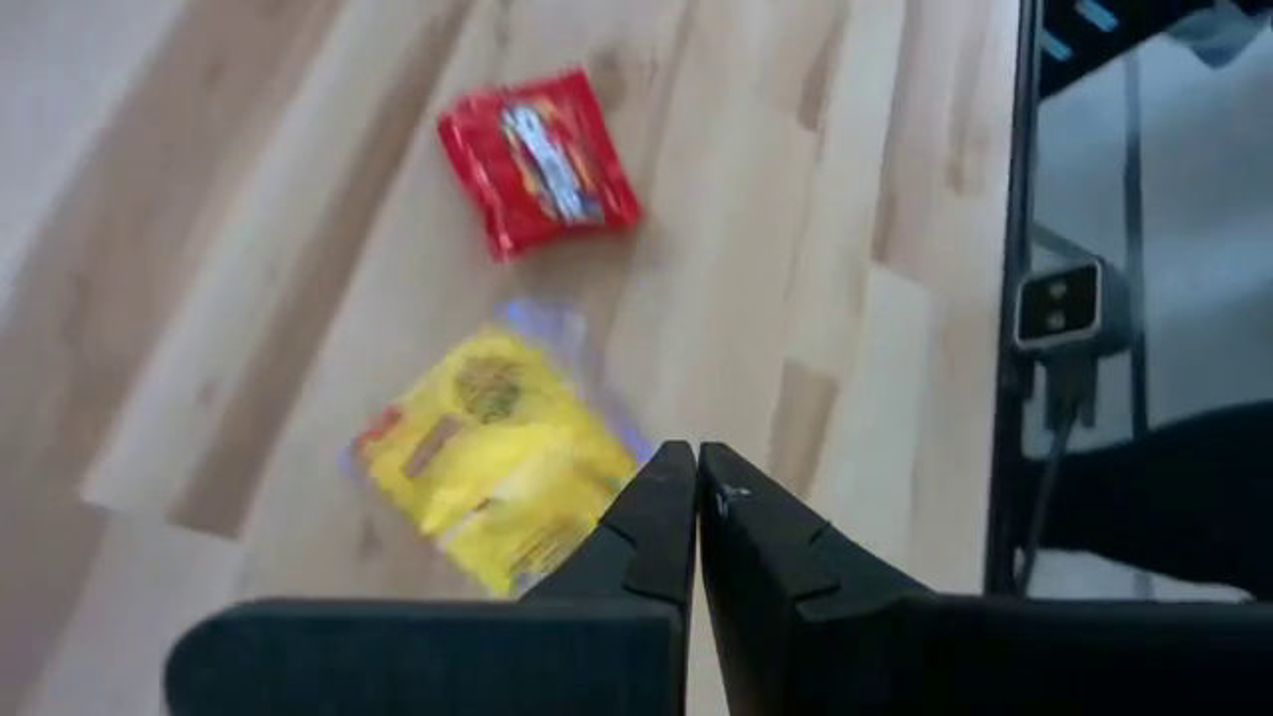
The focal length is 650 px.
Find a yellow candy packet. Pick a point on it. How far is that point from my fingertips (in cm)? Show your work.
Where the fingertips would meet: at (700, 476), depth ≈ 11.0 cm
Yellow candy packet: at (492, 456), depth ≈ 22.6 cm
Ahead = object depth − fingertip depth = 22.6 − 11.0 = 11.6 cm
Right of the fingertips ≈ -6.2 cm
Down from the fingertips ≈ 1.3 cm
Distance = √(ahead² + right² + down²) = √(11.6² + (-6.2)² + 1.3²) = 13.2 cm
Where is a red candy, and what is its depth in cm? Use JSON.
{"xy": [532, 156], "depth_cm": 25.7}
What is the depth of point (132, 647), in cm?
18.4
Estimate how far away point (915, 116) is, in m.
0.37
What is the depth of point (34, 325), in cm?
19.2
